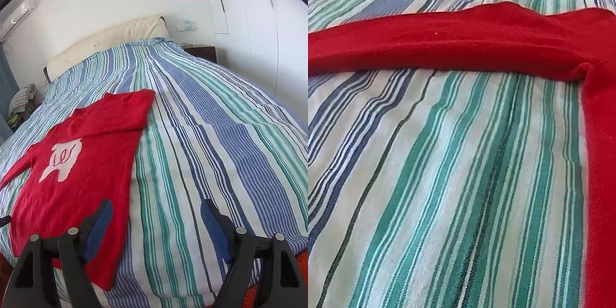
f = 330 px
<question>i need the depth for the striped bedspread at pixel x=385, y=225
Measure in centimeters.</question>
<answer>14 centimetres</answer>
<question>Which sits in front relative to the camera, the point at x=542, y=147 or the point at x=419, y=244?</question>
<answer>the point at x=419, y=244</answer>
<question>What is the distance between the camera and the point at x=485, y=91 (centimeters)?</question>
<answer>22 centimetres</answer>
<question>What's the range from the camera to the point at x=351, y=290 (centimeters)?</question>
<answer>12 centimetres</answer>
<question>Please compute the straight-line distance between the point at x=458, y=155 and the striped bedspread at pixel x=385, y=225. Measure in centimeters.</question>
<answer>6 centimetres</answer>
